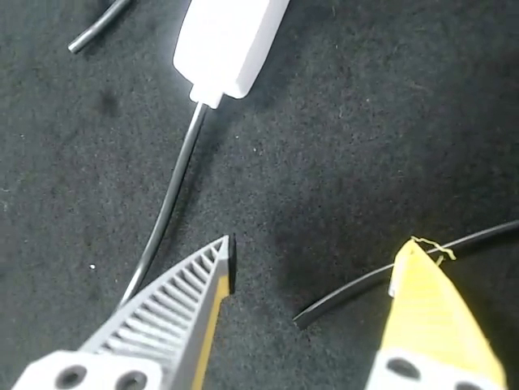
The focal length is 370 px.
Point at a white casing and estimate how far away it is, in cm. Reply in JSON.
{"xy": [225, 38], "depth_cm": 13.1}
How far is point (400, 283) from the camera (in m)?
0.102
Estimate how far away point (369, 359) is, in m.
0.125
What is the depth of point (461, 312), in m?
0.089
